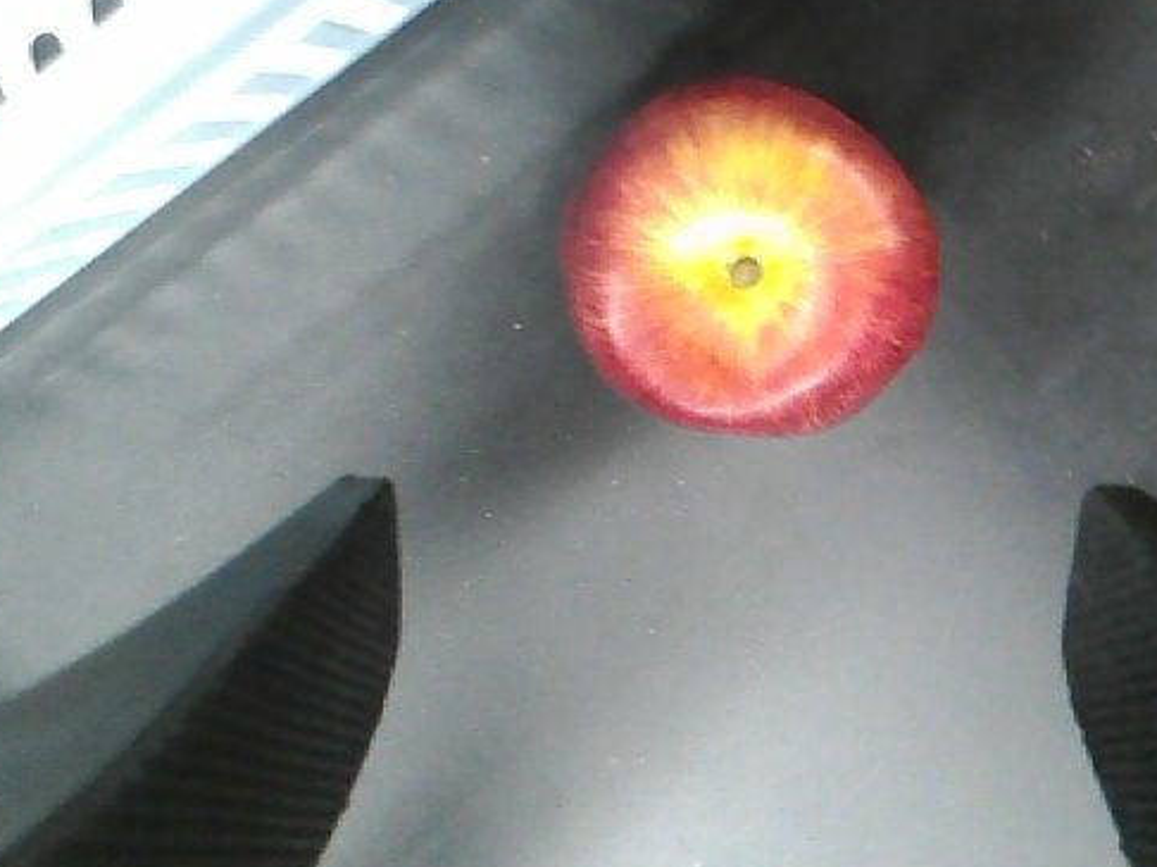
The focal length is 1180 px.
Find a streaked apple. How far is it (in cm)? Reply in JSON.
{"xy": [753, 251], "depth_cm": 23.3}
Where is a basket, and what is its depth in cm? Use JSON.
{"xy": [134, 72], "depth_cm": 14.7}
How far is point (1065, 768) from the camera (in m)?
0.31
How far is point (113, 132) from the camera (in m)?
0.14
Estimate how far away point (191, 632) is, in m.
0.09
